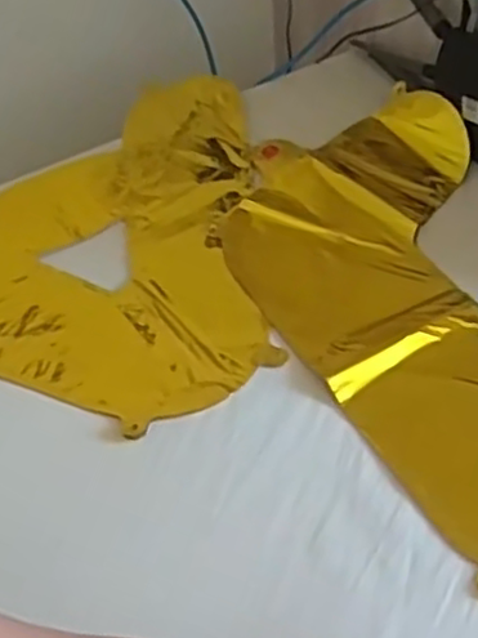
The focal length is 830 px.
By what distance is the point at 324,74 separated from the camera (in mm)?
785

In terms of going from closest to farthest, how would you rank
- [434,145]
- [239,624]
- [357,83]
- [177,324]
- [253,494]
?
[239,624] → [253,494] → [177,324] → [434,145] → [357,83]

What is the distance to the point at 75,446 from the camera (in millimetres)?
527

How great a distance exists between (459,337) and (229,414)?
6.47 inches

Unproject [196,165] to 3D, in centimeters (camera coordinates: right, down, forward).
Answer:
(-3.6, -13.1, 69.9)

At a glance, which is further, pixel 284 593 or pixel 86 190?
pixel 86 190

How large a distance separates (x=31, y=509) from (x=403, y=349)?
258mm

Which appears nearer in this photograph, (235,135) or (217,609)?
(217,609)

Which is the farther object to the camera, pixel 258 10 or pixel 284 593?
pixel 258 10

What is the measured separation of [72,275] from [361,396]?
0.791 ft

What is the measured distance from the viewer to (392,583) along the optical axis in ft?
1.515

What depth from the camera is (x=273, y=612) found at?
0.458m

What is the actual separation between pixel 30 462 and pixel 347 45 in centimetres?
51.1

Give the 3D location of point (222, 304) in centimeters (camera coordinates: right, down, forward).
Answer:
(-1.2, -1.1, 60.0)

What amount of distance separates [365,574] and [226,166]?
363 millimetres

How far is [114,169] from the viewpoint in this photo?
70.2cm

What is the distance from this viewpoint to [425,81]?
0.725 meters

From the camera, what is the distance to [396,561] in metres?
0.469

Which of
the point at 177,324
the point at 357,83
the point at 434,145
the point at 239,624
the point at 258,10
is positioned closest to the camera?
the point at 239,624

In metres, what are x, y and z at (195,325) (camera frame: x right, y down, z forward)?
(-0.031, 0.004, 0.588)

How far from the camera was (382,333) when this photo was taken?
1.861ft

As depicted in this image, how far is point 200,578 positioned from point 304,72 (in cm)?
50.2

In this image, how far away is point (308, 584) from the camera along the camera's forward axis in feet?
1.524
